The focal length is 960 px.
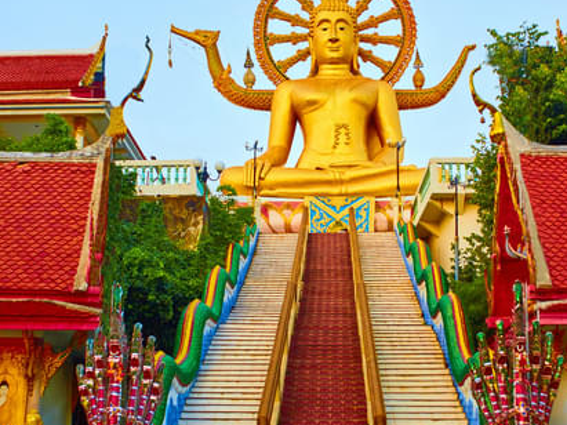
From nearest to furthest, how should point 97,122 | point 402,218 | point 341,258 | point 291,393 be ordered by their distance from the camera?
point 291,393 → point 341,258 → point 402,218 → point 97,122

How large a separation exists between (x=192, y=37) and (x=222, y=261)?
33.9 feet

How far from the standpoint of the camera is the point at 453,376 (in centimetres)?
1238

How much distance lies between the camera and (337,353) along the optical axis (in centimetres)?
1303

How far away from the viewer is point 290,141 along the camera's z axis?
2558cm

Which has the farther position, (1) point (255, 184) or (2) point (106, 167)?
(1) point (255, 184)

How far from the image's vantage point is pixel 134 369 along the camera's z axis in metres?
9.80

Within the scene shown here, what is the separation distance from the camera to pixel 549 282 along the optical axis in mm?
11802

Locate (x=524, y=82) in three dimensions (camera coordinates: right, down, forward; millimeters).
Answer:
(4137, -2234, 16431)

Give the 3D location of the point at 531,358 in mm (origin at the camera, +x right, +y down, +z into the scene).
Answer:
(2601, 1524, 9943)

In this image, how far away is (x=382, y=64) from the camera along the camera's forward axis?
26.4m

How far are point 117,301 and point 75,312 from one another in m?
2.10

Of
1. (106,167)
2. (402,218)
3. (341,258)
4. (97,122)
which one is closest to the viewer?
(106,167)

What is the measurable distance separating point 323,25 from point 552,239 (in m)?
14.0

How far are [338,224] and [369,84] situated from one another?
192 inches

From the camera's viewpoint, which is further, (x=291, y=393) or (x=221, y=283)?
(x=221, y=283)

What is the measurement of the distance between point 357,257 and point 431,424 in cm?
551

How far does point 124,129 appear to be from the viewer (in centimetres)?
1393

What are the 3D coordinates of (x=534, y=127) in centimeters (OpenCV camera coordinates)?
(427, -144, 1627)

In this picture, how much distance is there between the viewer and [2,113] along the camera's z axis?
82.1ft

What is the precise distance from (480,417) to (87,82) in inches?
669

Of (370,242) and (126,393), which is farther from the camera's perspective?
(370,242)

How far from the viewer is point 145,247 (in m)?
16.2
